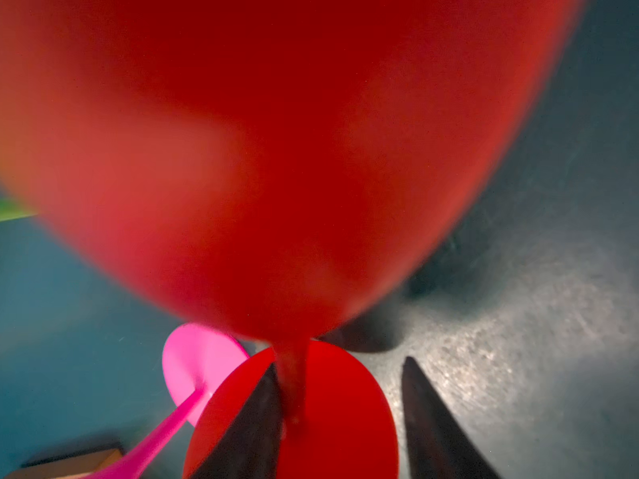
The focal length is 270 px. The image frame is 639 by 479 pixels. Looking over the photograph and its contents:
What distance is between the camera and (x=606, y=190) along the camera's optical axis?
0.268 feet

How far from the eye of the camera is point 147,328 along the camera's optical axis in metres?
0.189

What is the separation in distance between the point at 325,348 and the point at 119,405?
19.7 cm

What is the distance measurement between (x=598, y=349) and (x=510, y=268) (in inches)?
1.57

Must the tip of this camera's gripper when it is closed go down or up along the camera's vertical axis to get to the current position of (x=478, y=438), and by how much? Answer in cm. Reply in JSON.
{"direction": "down", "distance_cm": 3.8}

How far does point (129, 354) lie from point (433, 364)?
0.202 m

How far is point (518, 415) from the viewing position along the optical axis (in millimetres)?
111

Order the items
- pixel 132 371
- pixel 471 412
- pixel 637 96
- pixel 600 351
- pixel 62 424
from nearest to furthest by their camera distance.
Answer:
pixel 637 96 < pixel 600 351 < pixel 471 412 < pixel 132 371 < pixel 62 424

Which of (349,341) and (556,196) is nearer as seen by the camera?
(556,196)

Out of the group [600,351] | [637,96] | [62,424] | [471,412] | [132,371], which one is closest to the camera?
[637,96]

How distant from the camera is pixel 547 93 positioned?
0.081 metres

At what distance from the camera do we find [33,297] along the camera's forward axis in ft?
0.767

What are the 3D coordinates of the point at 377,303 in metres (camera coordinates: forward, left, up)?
(0.122, -0.027, -0.026)

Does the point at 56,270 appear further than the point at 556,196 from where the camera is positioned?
Yes

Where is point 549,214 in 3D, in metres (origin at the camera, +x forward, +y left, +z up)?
(0.089, -0.081, 0.008)

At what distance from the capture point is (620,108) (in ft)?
0.247

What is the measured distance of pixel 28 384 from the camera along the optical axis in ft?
0.886

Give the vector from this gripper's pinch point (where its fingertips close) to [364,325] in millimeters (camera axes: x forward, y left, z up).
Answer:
(30, -16, 6)

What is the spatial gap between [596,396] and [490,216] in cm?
7.5

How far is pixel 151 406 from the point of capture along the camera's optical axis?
20.7 centimetres

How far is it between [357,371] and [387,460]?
29mm

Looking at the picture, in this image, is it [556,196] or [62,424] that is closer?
[556,196]

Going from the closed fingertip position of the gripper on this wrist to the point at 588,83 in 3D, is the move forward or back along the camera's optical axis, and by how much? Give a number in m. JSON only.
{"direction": "back", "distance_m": 0.021}

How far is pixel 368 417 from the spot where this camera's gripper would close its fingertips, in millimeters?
17

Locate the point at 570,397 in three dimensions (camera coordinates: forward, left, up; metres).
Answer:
(0.101, -0.097, -0.057)

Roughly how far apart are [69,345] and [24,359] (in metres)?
0.072

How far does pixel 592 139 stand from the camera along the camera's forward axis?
80mm
